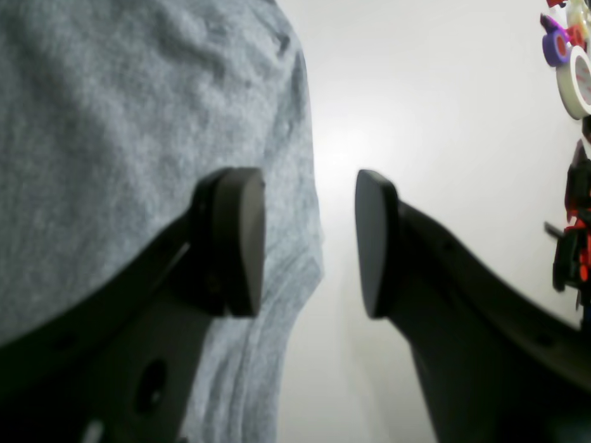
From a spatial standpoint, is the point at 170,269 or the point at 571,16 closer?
the point at 170,269

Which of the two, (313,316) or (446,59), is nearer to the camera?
(313,316)

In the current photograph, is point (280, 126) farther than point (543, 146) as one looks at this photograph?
No

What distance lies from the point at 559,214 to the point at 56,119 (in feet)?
2.017

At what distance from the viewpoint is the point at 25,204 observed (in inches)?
5.95

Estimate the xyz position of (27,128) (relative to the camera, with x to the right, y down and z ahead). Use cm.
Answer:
(-11.6, -4.1, 15.4)

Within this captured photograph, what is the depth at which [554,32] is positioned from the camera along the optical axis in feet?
1.768

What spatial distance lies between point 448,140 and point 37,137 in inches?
13.71

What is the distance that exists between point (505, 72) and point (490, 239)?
0.240 meters

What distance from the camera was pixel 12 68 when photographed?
0.503 ft

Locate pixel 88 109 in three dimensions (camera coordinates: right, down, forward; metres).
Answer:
(-0.098, -0.053, 0.168)

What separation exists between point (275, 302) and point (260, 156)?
9.6 centimetres

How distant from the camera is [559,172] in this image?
0.523 metres

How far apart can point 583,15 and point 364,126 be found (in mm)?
643

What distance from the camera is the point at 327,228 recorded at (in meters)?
0.259

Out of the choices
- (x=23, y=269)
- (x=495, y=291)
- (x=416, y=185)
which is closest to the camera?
(x=495, y=291)

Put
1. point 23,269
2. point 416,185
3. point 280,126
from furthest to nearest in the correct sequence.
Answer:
1. point 416,185
2. point 280,126
3. point 23,269

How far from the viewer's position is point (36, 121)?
156 mm

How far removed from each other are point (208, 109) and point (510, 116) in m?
0.424

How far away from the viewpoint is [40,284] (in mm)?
148

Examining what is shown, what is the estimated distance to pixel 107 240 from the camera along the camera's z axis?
0.165 metres

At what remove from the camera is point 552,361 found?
48 millimetres

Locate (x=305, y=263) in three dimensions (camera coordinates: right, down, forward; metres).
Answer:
(0.008, 0.030, 0.245)
